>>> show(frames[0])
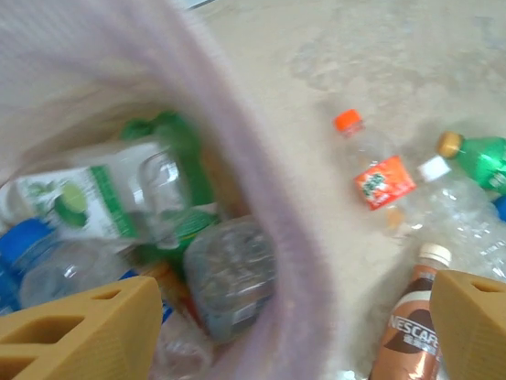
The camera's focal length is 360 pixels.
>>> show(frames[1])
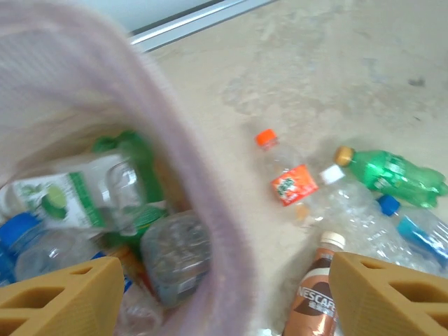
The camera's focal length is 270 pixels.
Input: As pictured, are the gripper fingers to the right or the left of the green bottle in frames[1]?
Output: Left
